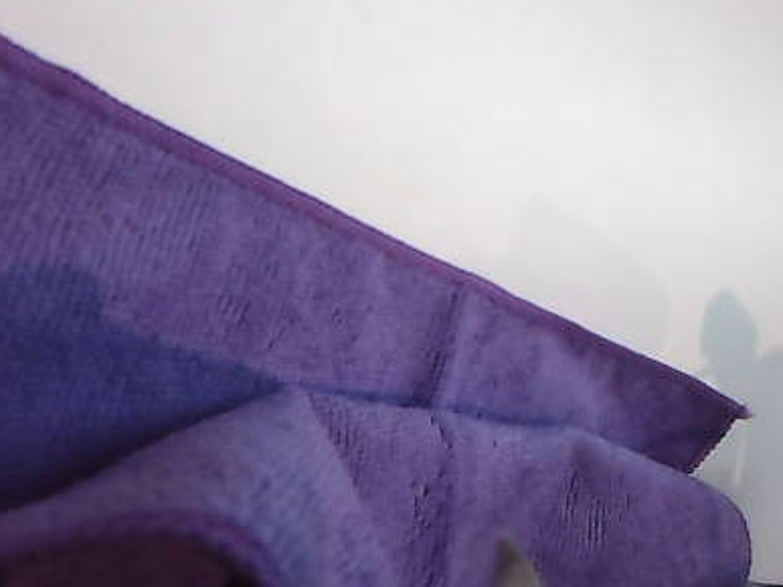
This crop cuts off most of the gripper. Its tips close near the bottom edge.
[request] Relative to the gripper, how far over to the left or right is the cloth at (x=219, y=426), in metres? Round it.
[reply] Left by 0.04 m
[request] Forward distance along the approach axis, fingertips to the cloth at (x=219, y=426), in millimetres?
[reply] 59 mm
